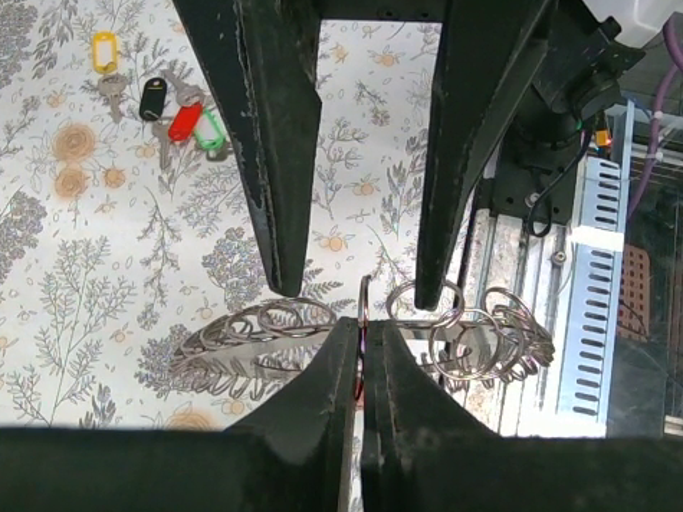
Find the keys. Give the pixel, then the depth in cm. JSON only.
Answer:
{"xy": [181, 117], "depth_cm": 52.3}

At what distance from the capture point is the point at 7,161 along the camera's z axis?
52.4cm

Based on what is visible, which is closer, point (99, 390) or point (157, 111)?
point (99, 390)

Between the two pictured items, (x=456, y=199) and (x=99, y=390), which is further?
(x=99, y=390)

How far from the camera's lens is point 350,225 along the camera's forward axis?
48.9cm

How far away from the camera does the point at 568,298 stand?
0.460 metres

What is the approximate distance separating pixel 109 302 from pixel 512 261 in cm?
34.1

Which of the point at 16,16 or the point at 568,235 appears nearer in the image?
the point at 568,235

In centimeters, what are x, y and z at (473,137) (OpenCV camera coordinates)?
(2.6, -2.3, 10.8)

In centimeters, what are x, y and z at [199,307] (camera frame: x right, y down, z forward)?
(-11.8, 4.2, 47.1)

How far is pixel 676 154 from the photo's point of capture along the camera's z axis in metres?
0.959

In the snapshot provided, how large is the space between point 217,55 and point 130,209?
0.425m

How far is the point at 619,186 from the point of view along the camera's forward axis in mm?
488

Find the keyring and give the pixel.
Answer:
(364, 299)

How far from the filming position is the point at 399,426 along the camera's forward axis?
76mm

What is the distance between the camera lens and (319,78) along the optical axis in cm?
54.0

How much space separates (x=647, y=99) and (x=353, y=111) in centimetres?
28.4

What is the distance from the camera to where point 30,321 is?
47.4 cm
